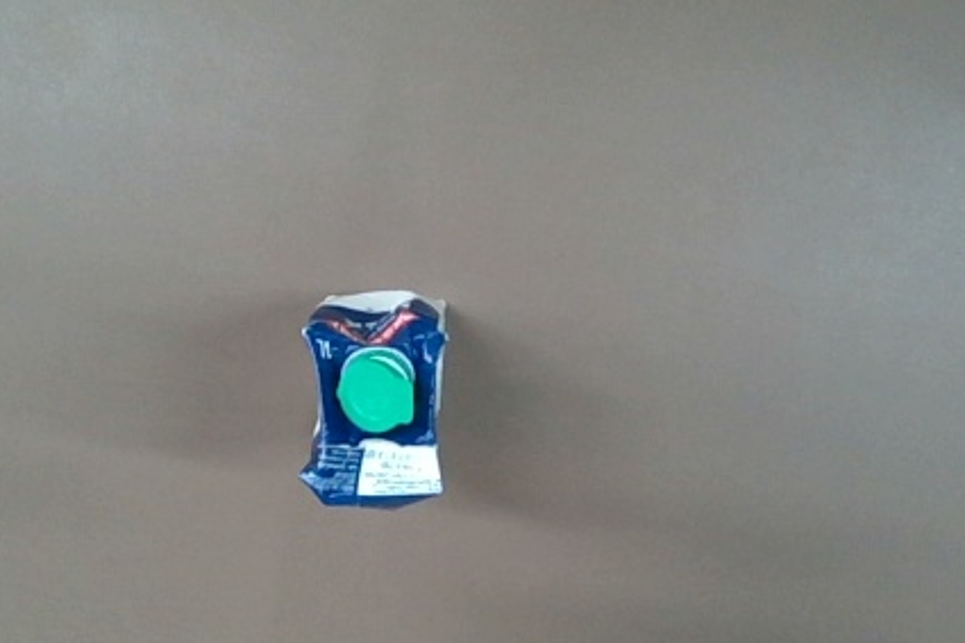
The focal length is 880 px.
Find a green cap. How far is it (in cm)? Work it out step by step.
Location: (375, 385)
Opposite edges: (375, 348), (375, 432)
Size in the image = 432 − 348 = 84 px
True size ≈ 3.4 cm
Depth = focal length × true size ÷ size in the image = 880 × 3.4 ÷ 84 = 35.6 cm
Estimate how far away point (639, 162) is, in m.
0.525
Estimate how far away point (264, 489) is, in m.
0.569
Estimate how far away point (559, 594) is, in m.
0.576
